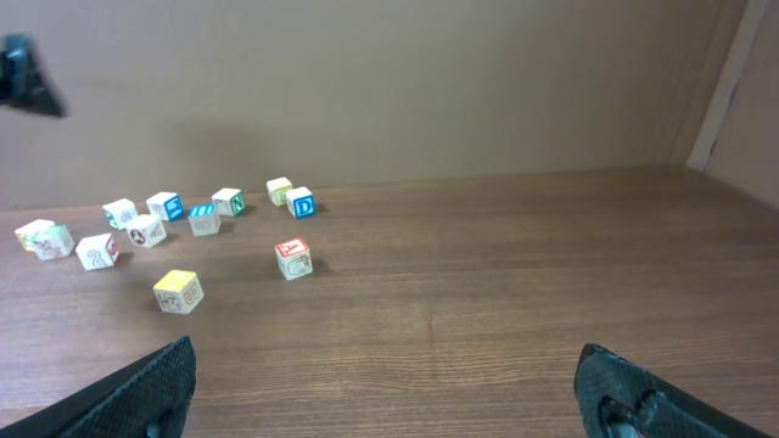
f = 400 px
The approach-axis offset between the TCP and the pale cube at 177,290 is 237 mm.
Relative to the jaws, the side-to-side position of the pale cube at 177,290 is 199 mm to the left.
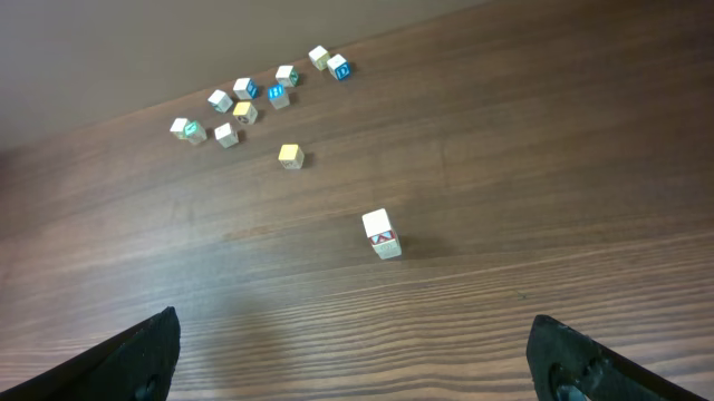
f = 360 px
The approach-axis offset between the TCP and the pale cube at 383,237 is 308 mm.
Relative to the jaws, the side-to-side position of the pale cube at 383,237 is 34 mm to the right.
